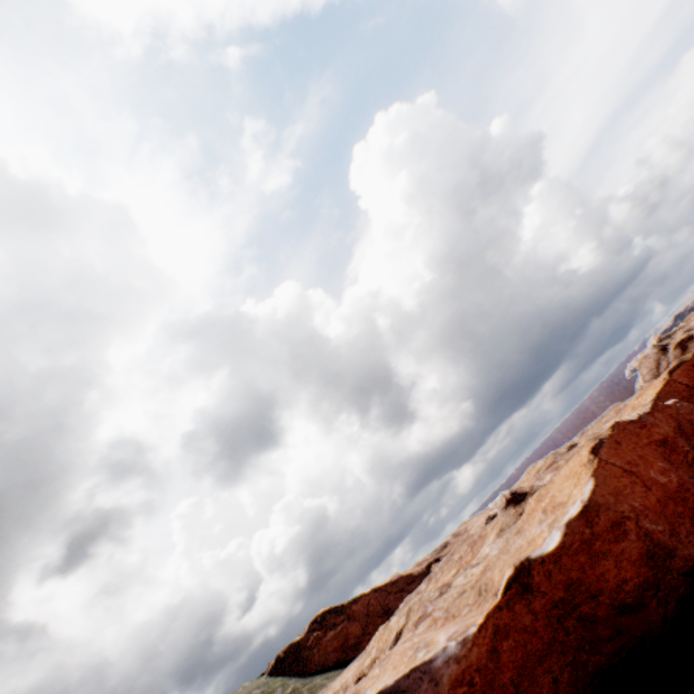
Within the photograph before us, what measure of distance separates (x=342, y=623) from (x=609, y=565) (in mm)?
49109

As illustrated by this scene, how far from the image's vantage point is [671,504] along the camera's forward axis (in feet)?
86.1

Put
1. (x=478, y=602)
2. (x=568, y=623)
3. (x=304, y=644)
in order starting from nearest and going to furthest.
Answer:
1. (x=568, y=623)
2. (x=478, y=602)
3. (x=304, y=644)

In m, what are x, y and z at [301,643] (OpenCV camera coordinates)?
(-5.79, 38.87, 61.40)

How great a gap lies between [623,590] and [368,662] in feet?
55.6

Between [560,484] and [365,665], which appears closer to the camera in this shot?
[560,484]

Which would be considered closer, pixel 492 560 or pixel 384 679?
pixel 384 679

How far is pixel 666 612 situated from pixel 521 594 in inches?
317

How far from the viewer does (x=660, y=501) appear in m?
25.8

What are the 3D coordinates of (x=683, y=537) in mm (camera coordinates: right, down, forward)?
(17626, 10104, 25207)

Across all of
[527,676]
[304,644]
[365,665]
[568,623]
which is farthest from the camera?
[304,644]

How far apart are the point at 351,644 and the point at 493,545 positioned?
117 ft

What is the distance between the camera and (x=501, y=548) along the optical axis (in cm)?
3062

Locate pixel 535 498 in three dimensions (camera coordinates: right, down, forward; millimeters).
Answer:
(12077, 9864, 31022)

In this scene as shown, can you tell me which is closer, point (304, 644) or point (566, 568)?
point (566, 568)

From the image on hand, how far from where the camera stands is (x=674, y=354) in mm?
66546

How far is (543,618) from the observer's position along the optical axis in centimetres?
2166

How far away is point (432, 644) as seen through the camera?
21643 mm

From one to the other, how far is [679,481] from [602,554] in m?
8.80

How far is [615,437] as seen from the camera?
28624 mm

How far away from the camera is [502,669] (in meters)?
20.2

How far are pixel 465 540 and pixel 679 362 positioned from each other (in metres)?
29.5

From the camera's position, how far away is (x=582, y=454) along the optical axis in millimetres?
28343
